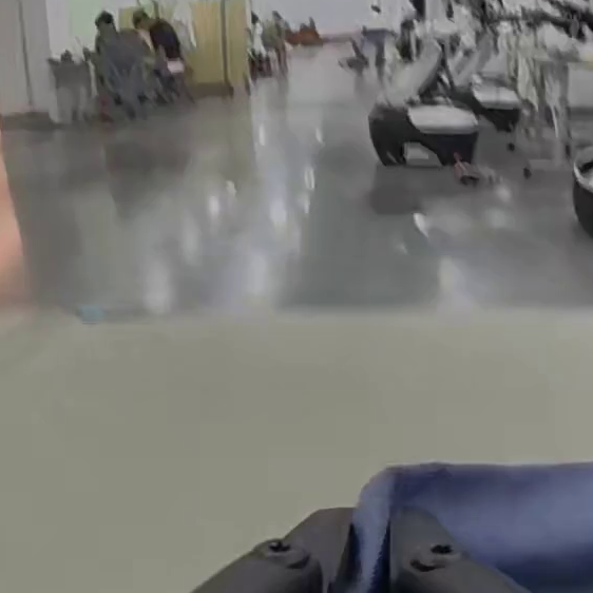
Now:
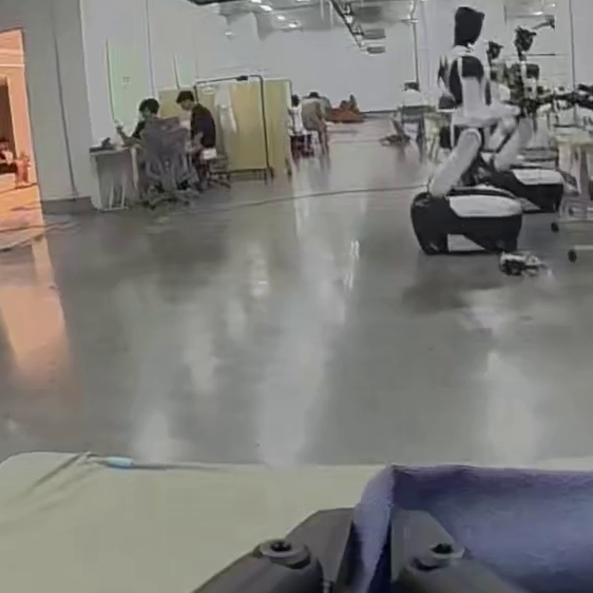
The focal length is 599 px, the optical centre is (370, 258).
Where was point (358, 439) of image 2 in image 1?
[313, 332]
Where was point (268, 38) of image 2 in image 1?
out of view
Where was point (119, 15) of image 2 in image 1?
out of view
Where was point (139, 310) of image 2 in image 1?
[97, 216]
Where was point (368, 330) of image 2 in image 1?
[325, 231]
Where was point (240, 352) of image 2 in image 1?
[198, 253]
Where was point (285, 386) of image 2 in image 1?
[244, 279]
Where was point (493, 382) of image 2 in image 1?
[446, 283]
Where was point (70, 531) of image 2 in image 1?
[46, 373]
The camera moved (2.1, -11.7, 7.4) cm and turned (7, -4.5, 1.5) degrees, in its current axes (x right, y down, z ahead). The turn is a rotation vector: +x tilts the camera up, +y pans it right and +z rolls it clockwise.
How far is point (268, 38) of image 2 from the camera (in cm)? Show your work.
In image 1: out of view, so can't triangulate
Depth ≈ 763.9 cm
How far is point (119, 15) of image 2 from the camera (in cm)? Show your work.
In image 1: out of view, so can't triangulate
Depth ≈ 691.8 cm
